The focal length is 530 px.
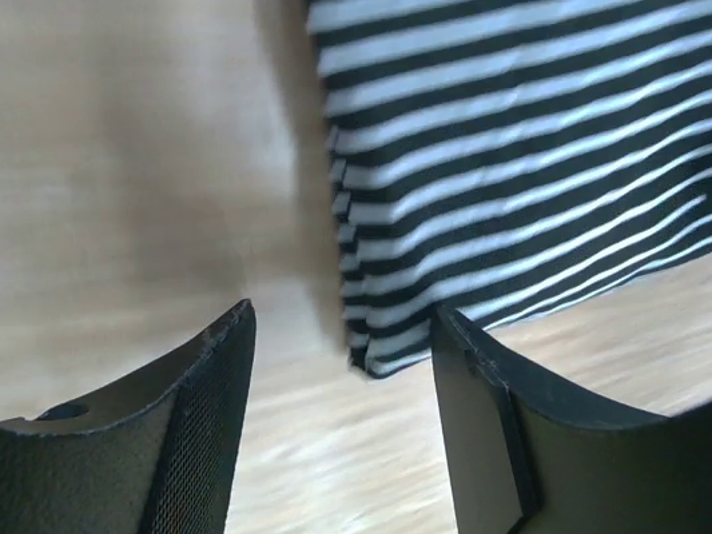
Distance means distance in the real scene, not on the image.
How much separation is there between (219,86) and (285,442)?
119 mm

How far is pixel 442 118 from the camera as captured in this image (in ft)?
0.47

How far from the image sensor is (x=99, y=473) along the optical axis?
0.186ft

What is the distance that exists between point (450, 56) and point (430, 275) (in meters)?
0.06

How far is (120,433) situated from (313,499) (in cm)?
15.4

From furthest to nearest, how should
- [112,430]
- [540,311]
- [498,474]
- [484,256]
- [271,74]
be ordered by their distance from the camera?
[540,311], [484,256], [271,74], [498,474], [112,430]

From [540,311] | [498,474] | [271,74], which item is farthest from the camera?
[540,311]

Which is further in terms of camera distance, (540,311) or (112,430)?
(540,311)

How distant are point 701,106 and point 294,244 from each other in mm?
147

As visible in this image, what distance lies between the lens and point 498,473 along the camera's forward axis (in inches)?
3.34

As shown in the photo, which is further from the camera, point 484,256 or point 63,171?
point 484,256

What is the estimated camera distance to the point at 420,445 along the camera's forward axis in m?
0.22

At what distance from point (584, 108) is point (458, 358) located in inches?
3.79

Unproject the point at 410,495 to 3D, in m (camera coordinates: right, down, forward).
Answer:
(0.023, 0.098, 0.226)

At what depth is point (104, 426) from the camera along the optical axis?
0.06 m

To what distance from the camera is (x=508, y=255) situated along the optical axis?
16.7 cm

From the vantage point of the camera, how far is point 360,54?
129 millimetres

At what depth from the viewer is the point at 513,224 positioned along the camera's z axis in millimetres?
165

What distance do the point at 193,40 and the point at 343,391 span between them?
0.12 metres

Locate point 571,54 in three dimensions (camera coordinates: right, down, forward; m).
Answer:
(0.063, -0.063, 0.151)

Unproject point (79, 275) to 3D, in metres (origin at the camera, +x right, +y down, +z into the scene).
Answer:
(-0.070, 0.002, 0.132)

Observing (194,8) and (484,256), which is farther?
(484,256)

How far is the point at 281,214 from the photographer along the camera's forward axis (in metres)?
0.15
